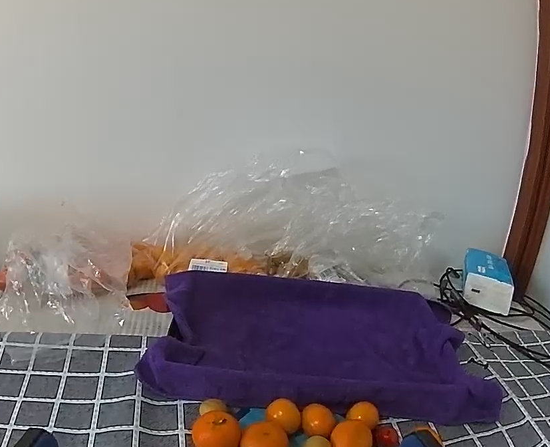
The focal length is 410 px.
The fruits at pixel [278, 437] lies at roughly 304 millimetres from the camera.
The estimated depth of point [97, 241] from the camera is 544 millimetres.
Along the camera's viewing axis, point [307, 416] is 336 millimetres out.
